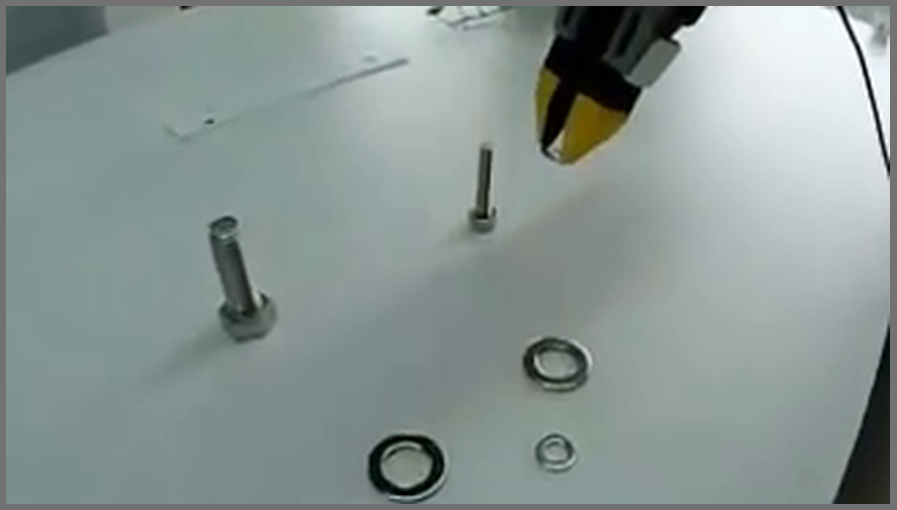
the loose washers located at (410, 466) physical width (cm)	3.4
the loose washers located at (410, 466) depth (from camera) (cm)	24.5
